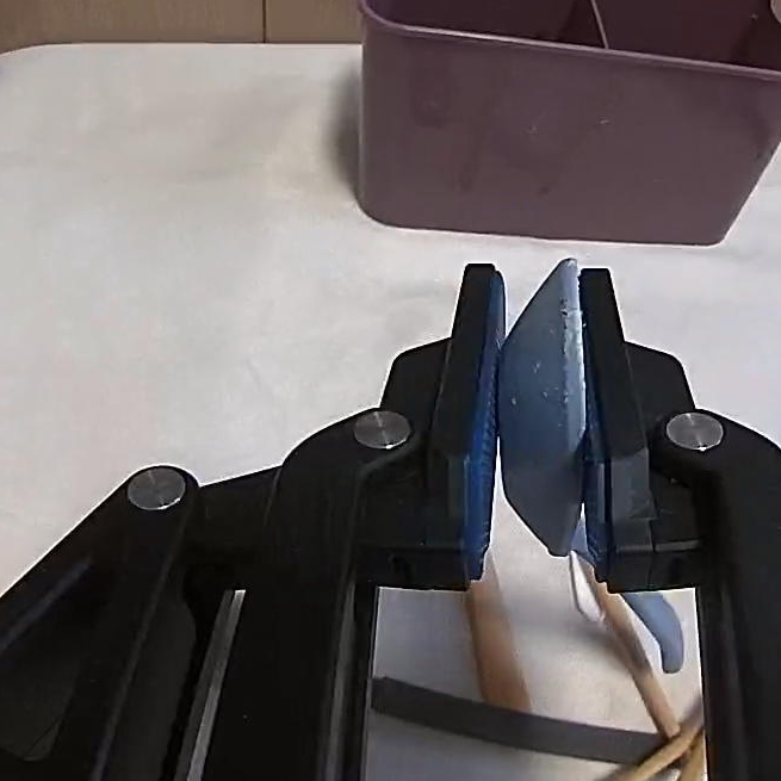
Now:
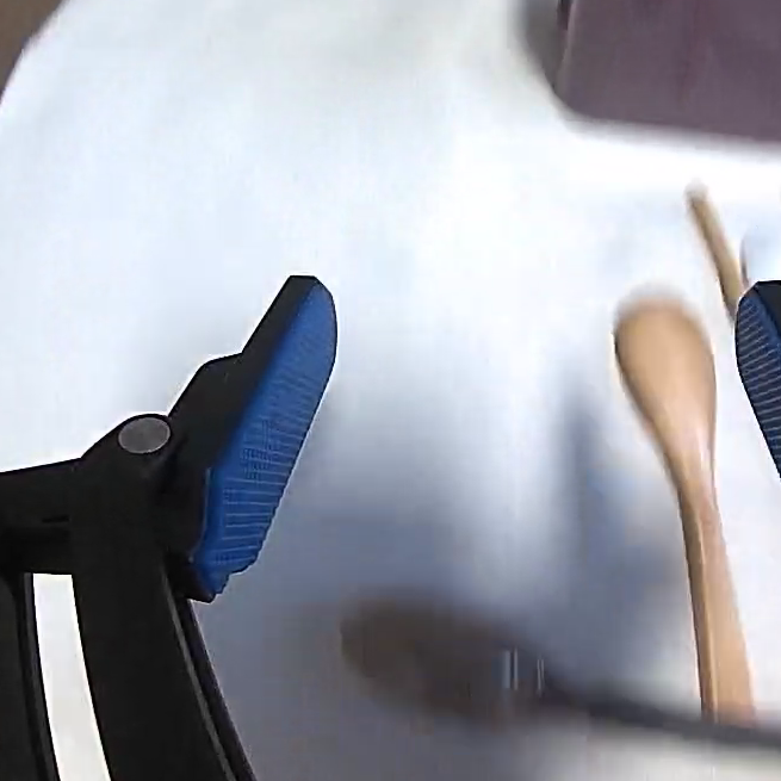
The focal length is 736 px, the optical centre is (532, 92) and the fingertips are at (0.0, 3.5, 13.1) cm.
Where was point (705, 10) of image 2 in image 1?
[478, 121]
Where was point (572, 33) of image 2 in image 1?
[363, 148]
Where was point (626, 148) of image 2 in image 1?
[420, 247]
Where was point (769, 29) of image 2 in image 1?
[541, 134]
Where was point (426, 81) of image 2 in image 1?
[248, 193]
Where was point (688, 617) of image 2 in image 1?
[467, 635]
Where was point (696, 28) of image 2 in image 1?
[472, 137]
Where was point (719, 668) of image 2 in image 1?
[495, 680]
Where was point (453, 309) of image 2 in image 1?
[269, 389]
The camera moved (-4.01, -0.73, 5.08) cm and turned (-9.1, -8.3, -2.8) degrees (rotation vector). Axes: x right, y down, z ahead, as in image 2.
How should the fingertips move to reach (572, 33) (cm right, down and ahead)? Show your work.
In image 1: (363, 148)
Lens distortion: small
Corrected for the turn = (363, 148) rotated by (9.1, 8.3, 2.8) degrees = (473, 25)
Disparity in x = 473 - 572 = -99 px
Pixels from centre = 473 - 532 = -59 px
Depth = (focal length * move right - pixels from centre * move ahead) / disparity = (736 * (-4.01) - (-59) * 5.08) / (-99) = (-2951.36 - (-299.72)) / (-99) = -2651.64 / (-99) = 26.8 cm
Right of the camera = (x - centre x) * depth / focal length = (572 - 532) * 26.8 / 736 = 1.5 cm
Down from the camera = (y - centre y) * depth / focal length = (33 - 92) * 26.8 / 736 = -2.1 cm
Offset = (right, down, depth) - fingertips = (1.5, -2.1, 26.8) - (0.0, 3.5, 13.1) = (1.5, -5.6, 13.7) cm
Between the fingers? no
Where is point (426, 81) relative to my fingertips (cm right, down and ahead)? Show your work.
In image 1: (248, 193)
Lens distortion: too large to triangulate
Depth ~ 28.0 cm
Right of the camera = (x - centre x) * depth / focal length = (426 - 532) * 28.0 / 736 = -4.0 cm
Down from the camera = (y - centre y) * depth / focal length = (81 - 92) * 28.0 / 736 = -0.4 cm
Offset = (right, down, depth) - fingertips = (-4.0, -0.4, 28.0) - (0.0, 3.5, 13.1) = (-4.0, -3.9, 14.9) cm
Between the fingers? no
